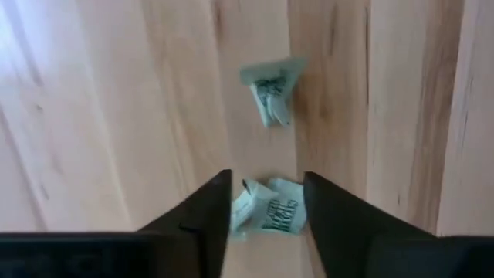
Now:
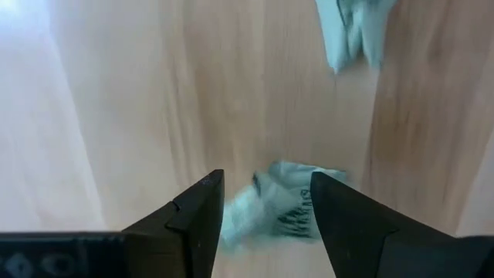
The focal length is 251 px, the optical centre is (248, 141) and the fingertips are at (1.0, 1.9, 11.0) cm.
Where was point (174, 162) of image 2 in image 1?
[177, 184]
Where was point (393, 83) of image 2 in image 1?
[304, 131]
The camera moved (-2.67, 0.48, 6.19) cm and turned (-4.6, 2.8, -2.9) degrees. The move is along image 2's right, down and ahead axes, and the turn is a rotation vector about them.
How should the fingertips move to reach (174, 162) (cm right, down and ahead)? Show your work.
Same point in image 1: (177, 184)
Lens distortion: small, but the point shifts too little to triangulate reliably
Depth by eye ≈ 11.6 cm
Right of the camera = (x − centre x) × depth ÷ focal length = (174 − 248) × 11.6 ÷ 251 = -3.4 cm
Down from the camera = (y − centre y) × depth ÷ focal length = (162 − 141) × 11.6 ÷ 251 = 1.0 cm
Offset = (right, down, depth) − fingertips = (-3.4, 1.0, 11.6) − (1.0, 1.9, 11.0) = (-4.4, -0.9, 0.6) cm
Is that point where the fingertips would close? maybe
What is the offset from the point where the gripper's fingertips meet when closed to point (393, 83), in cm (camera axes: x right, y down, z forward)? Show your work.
Same point in image 1: (304, 131)
Lens distortion: small
Corrected for the turn = (304, 131) rotated by (4.6, -2.8, 2.9) degrees = (292, 113)
Shift in x = 292 − 393 = -101 px
Pixels from centre = 292 − 248 = 44 px
Depth = (focal length × move right − pixels from centre × move ahead) ÷ shift = (251 × (-2.67) − 44 × 6.19) ÷ (-101) = (-670.17 − 272.36) ÷ (-101) = -942.53 ÷ (-101) = 9.3 cm
Right of the camera = (x − centre x) × depth ÷ focal length = (393 − 248) × 9.3 ÷ 251 = 5.4 cm
Down from the camera = (y − centre y) × depth ÷ focal length = (83 − 141) × 9.3 ÷ 251 = -2.1 cm
Offset = (right, down, depth) − fingertips = (5.4, -2.1, 9.3) − (1.0, 1.9, 11.0) = (4.4, -4.0, -1.7) cm
Is that point where the fingertips would close? no
